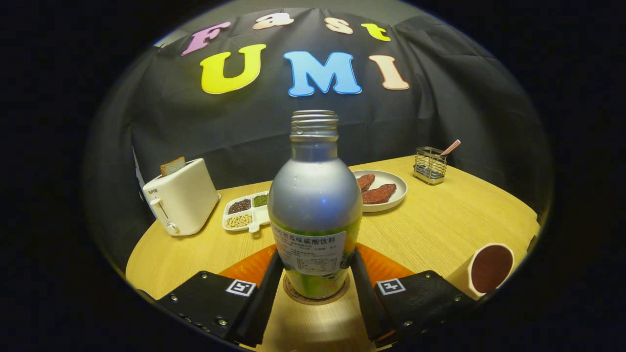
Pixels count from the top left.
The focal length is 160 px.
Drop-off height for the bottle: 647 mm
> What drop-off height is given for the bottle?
647 mm
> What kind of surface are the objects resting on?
They are resting on a light wooden tabletop.
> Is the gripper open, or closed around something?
Closed around a bottle
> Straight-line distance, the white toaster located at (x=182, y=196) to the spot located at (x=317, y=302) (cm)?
approximately 33.0 cm
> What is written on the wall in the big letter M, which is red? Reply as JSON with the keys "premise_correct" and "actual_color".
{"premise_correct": false, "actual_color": "blue"}
